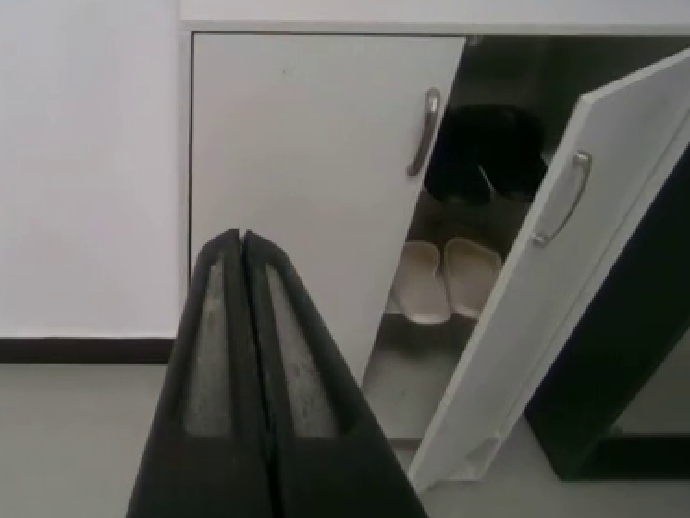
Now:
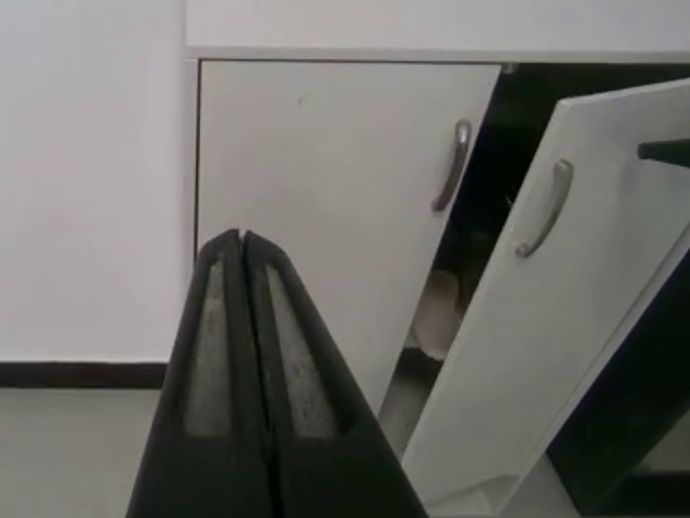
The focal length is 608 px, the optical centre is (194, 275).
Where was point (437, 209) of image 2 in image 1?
[411, 174]
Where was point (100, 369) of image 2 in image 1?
[101, 344]
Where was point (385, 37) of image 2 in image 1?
[361, 14]
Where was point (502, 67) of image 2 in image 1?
[467, 39]
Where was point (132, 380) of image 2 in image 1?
[129, 355]
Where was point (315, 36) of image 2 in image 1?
[297, 12]
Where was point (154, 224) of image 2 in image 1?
[152, 202]
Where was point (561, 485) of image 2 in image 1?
[539, 447]
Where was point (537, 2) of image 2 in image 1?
out of view
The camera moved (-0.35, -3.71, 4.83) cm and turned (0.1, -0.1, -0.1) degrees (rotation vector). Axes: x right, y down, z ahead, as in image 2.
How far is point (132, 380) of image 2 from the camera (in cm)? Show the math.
In image 1: (129, 355)
Lens distortion: small
Without the rotation = (129, 355) rotated by (-0.1, 0.1, 0.1) degrees = (130, 356)
Disparity in y = 356 − 380 = -24 px
Pixels from centre = 356 − 275 = 81 px
Depth = (focal length × move down − pixels from centre × move ahead) ÷ disparity = (608 × (-3.71) − 81 × 4.83) ÷ (-24) = (-2255.68 − 391.23) ÷ (-24) = -2646.91 ÷ (-24) = 110.3 cm
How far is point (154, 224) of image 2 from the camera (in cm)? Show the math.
In image 1: (152, 202)
Lens distortion: small
Without the rotation = (152, 202) rotated by (-0.1, 0.1, 0.1) degrees = (153, 203)
Disparity in y = 203 − 224 = -21 px
Pixels from centre = 203 − 275 = -72 px
Depth = (focal length × move down − pixels from centre × move ahead) ÷ disparity = (608 × (-3.71) − (-72) × 4.83) ÷ (-21) = (-2255.68 − (-347.76)) ÷ (-21) = -1907.92 ÷ (-21) = 90.9 cm
